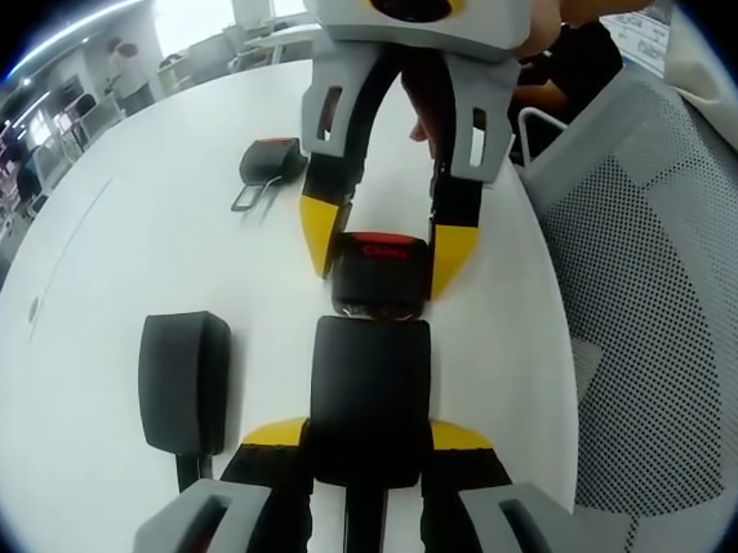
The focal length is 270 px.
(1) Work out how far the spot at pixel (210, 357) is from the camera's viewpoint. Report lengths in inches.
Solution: about 4.5 in
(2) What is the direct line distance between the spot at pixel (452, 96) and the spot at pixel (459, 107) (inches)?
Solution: about 0.3 in
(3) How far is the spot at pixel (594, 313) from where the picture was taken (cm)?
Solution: about 15.5 cm
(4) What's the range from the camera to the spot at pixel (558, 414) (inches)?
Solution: about 4.5 in
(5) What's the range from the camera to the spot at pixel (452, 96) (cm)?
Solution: about 9.9 cm
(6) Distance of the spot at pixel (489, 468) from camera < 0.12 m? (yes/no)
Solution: yes
